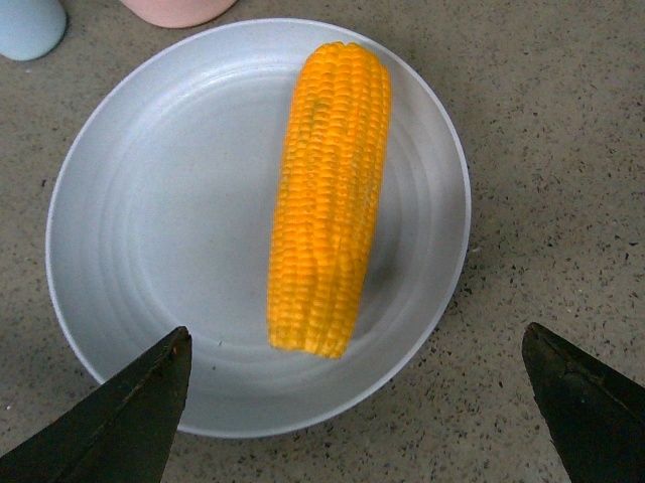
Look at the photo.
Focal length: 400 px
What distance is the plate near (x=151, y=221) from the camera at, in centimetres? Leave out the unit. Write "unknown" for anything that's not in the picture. 23.5
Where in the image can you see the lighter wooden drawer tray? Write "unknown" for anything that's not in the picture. unknown
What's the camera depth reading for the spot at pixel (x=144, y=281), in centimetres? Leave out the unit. 22.6
